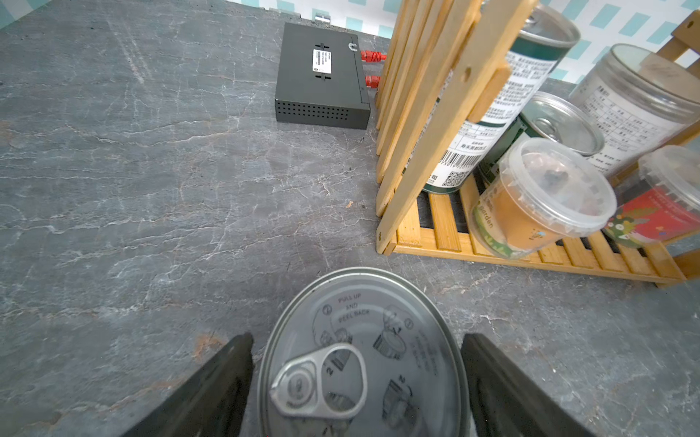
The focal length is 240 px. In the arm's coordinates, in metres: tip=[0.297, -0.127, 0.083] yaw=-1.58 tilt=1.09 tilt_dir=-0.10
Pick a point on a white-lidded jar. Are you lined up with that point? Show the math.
White-lidded jar: pixel (548, 199)
Going straight down, the gripper lands at: (332, 367)
Error right in the picture ≈ 0.111 m
Error up in the picture ≈ 0.073 m
Picture right, in the arm's axes = (cos(yaw), sin(yaw)) = (cos(-1.58), sin(-1.58)) = (-0.009, -1.000)
Picture up, in the arm's axes = (-sin(yaw), cos(yaw)) = (1.000, -0.009)
Move = error right × picture right + error up × picture up = 0.111 × (-0.009, -1.000) + 0.073 × (1.000, -0.009) = (0.072, -0.112) m
Target = tip + move = (0.297, -0.127) + (0.072, -0.112) = (0.369, -0.239) m
Distance to move = √(0.072² + (-0.112)²) = 0.133 m
Lined up (within 0.02 m)? 0.133 ≥ 0.02, so no
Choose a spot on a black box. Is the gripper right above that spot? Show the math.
Black box: pixel (322, 88)
Going straight down, the gripper lands at: (332, 367)
Error right in the picture ≈ -0.026 m
Error up in the picture ≈ 0.238 m
Picture right, in the arm's axes = (cos(yaw), sin(yaw)) = (cos(-1.58), sin(-1.58)) = (-0.009, -1.000)
Picture up, in the arm's axes = (-sin(yaw), cos(yaw)) = (1.000, -0.009)
Move = error right × picture right + error up × picture up = -0.026 × (-0.009, -1.000) + 0.238 × (1.000, -0.009) = (0.238, 0.024) m
Target = tip + move = (0.297, -0.127) + (0.238, 0.024) = (0.535, -0.103) m
Distance to move = √(0.238² + 0.024²) = 0.239 m
Lined up (within 0.02 m)? 0.239 ≥ 0.02, so no
